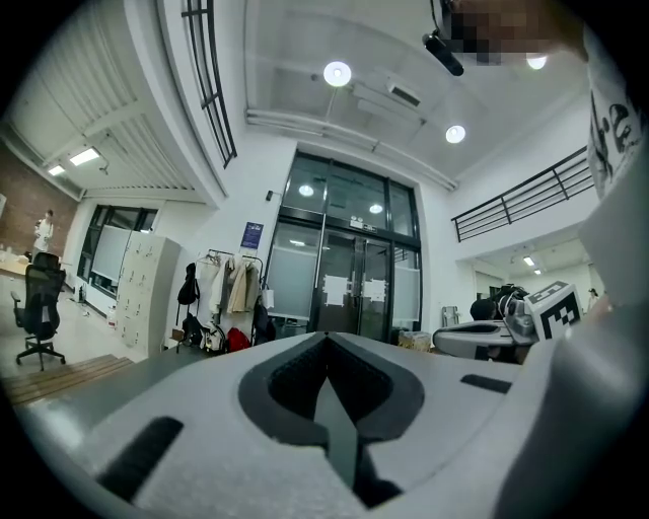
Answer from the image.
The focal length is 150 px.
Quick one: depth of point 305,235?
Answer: Its depth is about 3.14 m.
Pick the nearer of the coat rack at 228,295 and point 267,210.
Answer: Closer: the coat rack at 228,295
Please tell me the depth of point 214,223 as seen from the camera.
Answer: It's about 2.36 m away.
